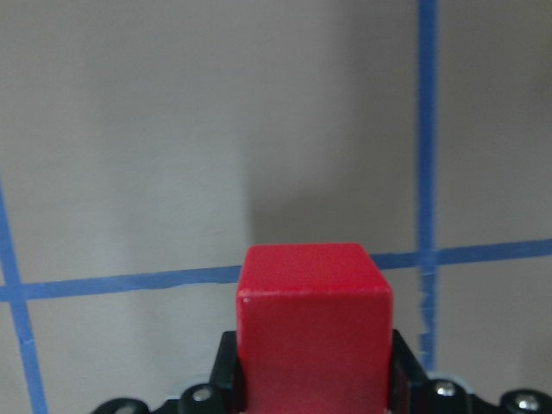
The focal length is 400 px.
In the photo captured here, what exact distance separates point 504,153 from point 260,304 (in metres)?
0.166

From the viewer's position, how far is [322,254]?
15.9 centimetres

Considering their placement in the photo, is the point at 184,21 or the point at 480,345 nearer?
the point at 184,21

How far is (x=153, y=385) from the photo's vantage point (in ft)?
0.804

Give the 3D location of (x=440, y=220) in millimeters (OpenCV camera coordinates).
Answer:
(90, 7, 223)

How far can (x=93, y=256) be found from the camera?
229 mm

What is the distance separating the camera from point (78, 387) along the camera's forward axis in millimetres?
246

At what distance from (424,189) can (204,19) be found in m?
0.147

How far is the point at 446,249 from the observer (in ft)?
0.743

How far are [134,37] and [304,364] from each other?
0.178 metres

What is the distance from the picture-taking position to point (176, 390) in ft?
0.798

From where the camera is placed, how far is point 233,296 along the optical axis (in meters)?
0.233

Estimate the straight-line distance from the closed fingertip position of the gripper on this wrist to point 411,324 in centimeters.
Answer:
10.1

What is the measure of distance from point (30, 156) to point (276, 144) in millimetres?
135

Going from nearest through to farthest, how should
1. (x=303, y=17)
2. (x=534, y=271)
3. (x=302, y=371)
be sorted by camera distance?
(x=302, y=371) < (x=303, y=17) < (x=534, y=271)

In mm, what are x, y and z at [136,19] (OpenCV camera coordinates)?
(-72, -97, 204)

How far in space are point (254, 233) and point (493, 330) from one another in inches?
6.00

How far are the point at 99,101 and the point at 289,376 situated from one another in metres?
0.170

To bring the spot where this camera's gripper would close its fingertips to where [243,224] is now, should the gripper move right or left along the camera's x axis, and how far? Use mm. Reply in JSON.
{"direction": "left", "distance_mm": 32}

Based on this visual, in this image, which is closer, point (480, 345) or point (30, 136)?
point (30, 136)

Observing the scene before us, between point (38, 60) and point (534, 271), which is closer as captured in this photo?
point (38, 60)

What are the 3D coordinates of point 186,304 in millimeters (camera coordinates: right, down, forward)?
(-54, 56, 234)

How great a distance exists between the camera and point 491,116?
0.212 m

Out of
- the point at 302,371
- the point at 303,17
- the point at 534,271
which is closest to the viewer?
the point at 302,371

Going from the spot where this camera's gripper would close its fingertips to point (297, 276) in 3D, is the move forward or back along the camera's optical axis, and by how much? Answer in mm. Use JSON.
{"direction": "back", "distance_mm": 24}

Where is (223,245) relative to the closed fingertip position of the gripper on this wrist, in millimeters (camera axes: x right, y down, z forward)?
(-43, -37, 67)

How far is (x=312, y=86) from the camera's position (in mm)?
210
